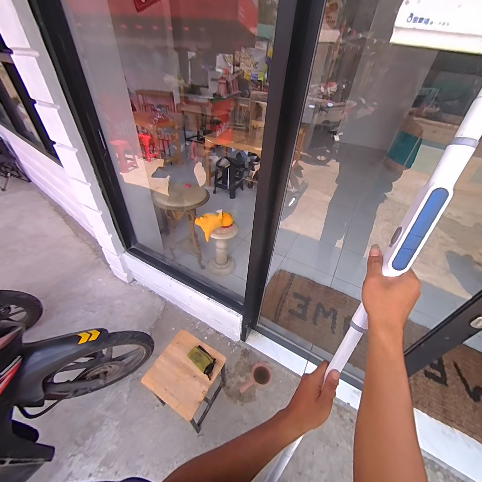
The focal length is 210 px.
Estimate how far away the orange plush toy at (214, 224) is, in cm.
166.8
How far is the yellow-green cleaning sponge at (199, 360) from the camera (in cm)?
102.6
